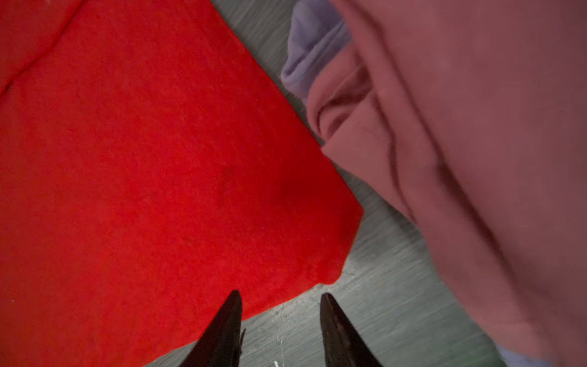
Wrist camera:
By my estimate, pixel (467,264) is 73 mm from the camera.
Between pixel (72,333) and pixel (277,139), the one closer to the camera is pixel (277,139).
Of pixel (186,308) and pixel (438,232), the more remote from the camera is pixel (186,308).
The depth of pixel (371,241) is 124 mm.
Seen from the camera, pixel (68,303) lies at a depth of 220 mm.
